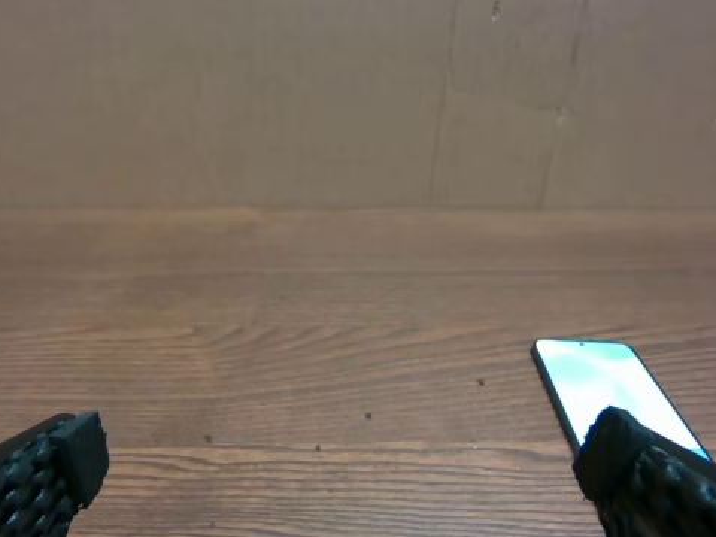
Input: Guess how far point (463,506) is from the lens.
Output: Around 27.1 cm.
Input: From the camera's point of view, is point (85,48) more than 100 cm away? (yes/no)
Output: No.
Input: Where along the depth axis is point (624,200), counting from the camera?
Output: Around 65.8 cm.
